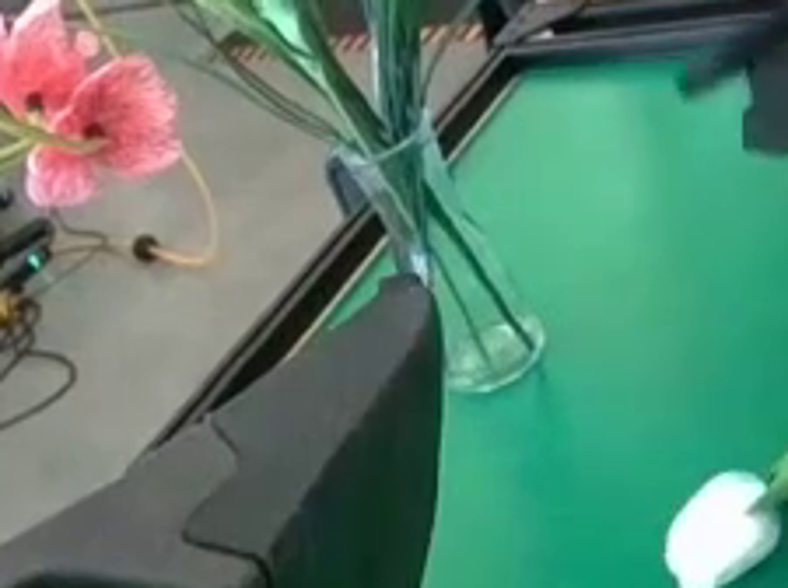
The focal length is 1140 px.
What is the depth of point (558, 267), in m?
0.633
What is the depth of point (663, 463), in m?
0.486
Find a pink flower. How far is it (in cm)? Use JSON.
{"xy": [117, 113], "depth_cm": 23.0}
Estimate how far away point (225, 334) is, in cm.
231.7
